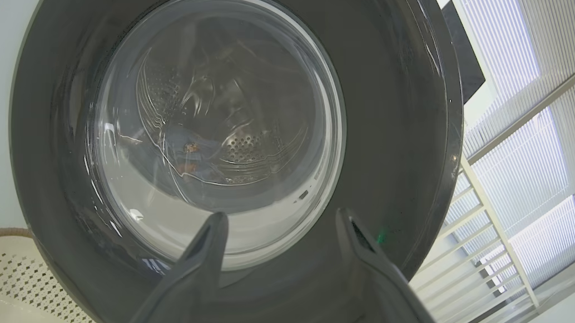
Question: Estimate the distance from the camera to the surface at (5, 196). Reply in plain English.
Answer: Its depth is about 392mm.

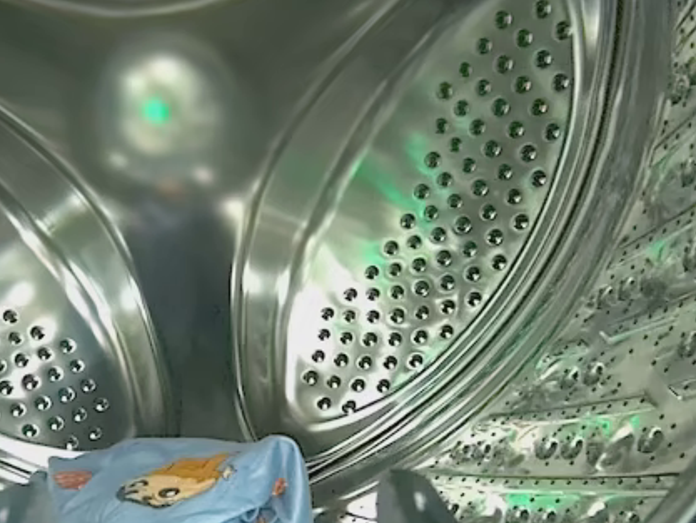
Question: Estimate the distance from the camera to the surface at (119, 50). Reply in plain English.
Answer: Its depth is about 389mm.

